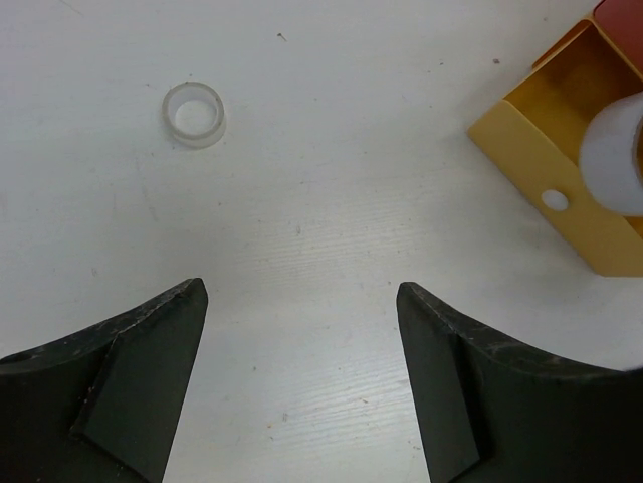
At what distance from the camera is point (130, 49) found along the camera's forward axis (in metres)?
0.34

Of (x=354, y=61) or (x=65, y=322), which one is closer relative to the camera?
(x=65, y=322)

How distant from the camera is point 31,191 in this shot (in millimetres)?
316

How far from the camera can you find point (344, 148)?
348 millimetres

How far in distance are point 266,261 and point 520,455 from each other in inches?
10.81

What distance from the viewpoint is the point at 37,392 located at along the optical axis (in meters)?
0.06

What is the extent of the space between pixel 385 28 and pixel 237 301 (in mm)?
284

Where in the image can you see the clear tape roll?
(197,135)

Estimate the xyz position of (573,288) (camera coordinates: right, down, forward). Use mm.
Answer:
(235, 39, 354)

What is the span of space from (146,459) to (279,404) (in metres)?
0.23

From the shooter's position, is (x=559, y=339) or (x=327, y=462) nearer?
(x=327, y=462)

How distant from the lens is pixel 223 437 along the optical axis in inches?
12.09

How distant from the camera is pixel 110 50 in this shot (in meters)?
0.34

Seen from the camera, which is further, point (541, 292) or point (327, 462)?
point (541, 292)

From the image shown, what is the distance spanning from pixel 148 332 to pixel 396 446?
0.926 ft

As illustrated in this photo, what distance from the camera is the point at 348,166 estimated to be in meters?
0.35

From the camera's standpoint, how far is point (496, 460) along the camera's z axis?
72 mm

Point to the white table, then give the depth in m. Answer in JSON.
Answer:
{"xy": [322, 201], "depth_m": 0.340}

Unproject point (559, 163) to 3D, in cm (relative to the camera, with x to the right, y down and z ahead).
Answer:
(18.9, -6.3, 30.1)
